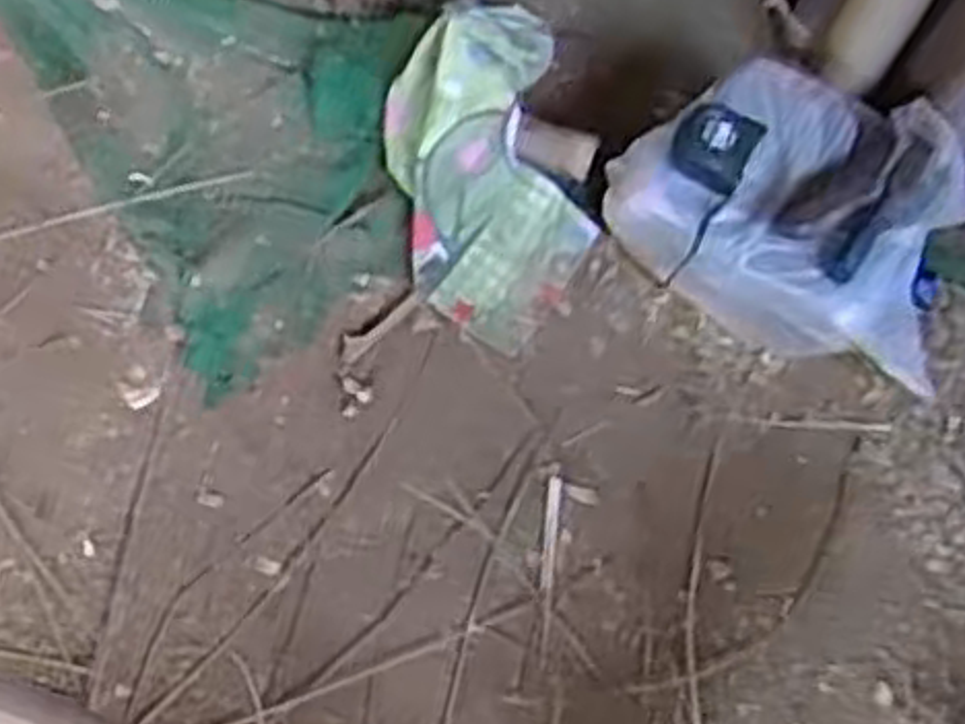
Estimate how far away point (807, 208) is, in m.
1.333
